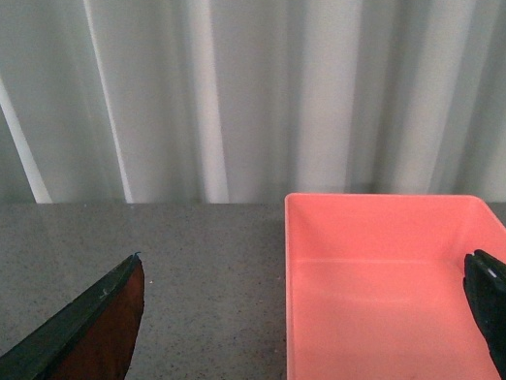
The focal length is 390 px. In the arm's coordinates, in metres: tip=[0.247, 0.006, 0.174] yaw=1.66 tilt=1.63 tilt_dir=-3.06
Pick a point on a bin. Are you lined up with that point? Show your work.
Bin: pixel (390, 299)
Where the gripper would land, going straight down: below the image
Gap right in the image ≈ 0.143 m
Gap up in the image ≈ 0.274 m
Image right, in the arm's axes = (cos(yaw), sin(yaw)) = (cos(1.66), sin(1.66)) = (-0.089, 0.996)
Image up, in the arm's axes = (-sin(yaw), cos(yaw)) = (-0.996, -0.089)
Move = gap right · image right + gap up · image up = 0.143 · (-0.089, 0.996) + 0.274 · (-0.996, -0.089) = (-0.286, 0.118) m
Goal = tip + move = (0.247, 0.006) + (-0.286, 0.118) = (-0.039, 0.124) m
Length of the move = √((-0.286)² + 0.118²) = 0.309 m
Lined up (within 0.02 m)? 0.309 ≥ 0.02, so no
